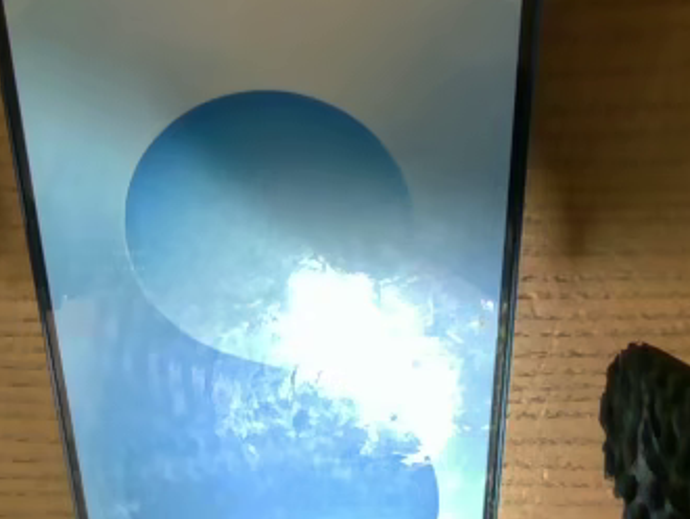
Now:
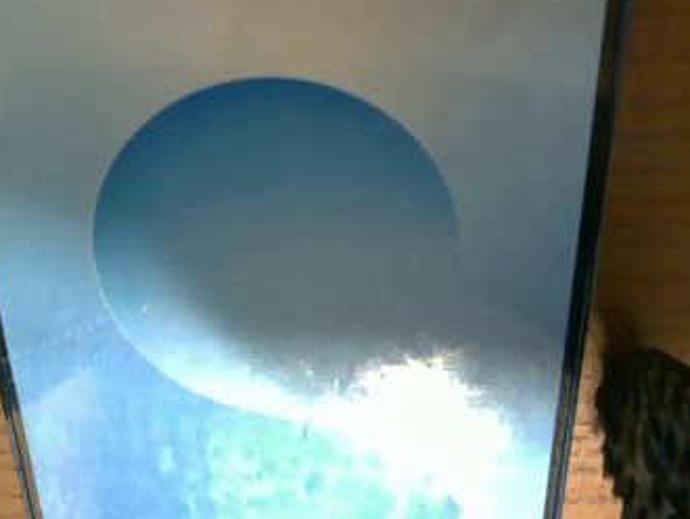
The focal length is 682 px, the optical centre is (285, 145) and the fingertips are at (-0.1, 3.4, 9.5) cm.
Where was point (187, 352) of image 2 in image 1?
[197, 311]
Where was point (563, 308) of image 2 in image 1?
[500, 274]
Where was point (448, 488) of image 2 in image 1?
[410, 425]
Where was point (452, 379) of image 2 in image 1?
[410, 333]
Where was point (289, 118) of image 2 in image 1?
[279, 122]
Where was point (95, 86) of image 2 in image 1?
[129, 97]
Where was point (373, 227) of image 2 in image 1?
[347, 208]
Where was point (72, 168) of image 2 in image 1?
[109, 161]
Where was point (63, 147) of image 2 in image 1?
[104, 144]
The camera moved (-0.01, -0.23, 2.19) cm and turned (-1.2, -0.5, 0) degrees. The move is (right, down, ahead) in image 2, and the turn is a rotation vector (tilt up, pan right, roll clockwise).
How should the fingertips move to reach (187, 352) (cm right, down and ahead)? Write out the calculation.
In image 1: (197, 311)
Lens distortion: small
Without the rotation = (197, 311) rotated by (1.2, 0.5, 0) degrees = (203, 296)
Shift in y = 296 − 352 = -56 px
Pixels from centre = 296 − 145 = 151 px
Depth = (focal length × move down − pixels from centre × move ahead) ÷ shift = (682 × (-0.23) − 151 × 2.19) ÷ (-56) = (-156.86 − 330.69) ÷ (-56) = -487.55 ÷ (-56) = 8.7 cm
Right of the camera = (x − centre x) × depth ÷ focal length = (187 − 285) × 8.7 ÷ 682 = -1.3 cm
Down from the camera = (y − centre y) × depth ÷ focal length = (352 − 145) × 8.7 ÷ 682 = 2.6 cm
From the fingertips = (right, down, depth) − fingertips = (-1.3, 2.6, 8.7) − (-0.1, 3.4, 9.5) = (-1.2, -0.8, -0.8) cm
Would closing now pinch that exact spot? yes
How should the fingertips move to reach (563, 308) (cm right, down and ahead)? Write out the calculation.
In image 1: (500, 274)
Lens distortion: small
Without the rotation = (500, 274) rotated by (1.2, 0.5, 0) degrees = (506, 260)
Shift in x = 506 − 563 = -57 px
Pixels from centre = 506 − 285 = 221 px
Depth = (focal length × move right − pixels from centre × move ahead) ÷ shift = (682 × (-0.01) − 221 × 2.19) ÷ (-57) = (-6.82 − 483.99) ÷ (-57) = -490.81 ÷ (-57) = 8.6 cm
Right of the camera = (x − centre x) × depth ÷ focal length = (563 − 285) × 8.6 ÷ 682 = 3.5 cm
Down from the camera = (y − centre y) × depth ÷ focal length = (308 − 145) × 8.6 ÷ 682 = 2.1 cm
From the fingertips = (right, down, depth) − fingertips = (3.5, 2.1, 8.6) − (-0.1, 3.4, 9.5) = (3.6, -1.3, -0.9) cm
Would closing now pinch that exact spot? maybe
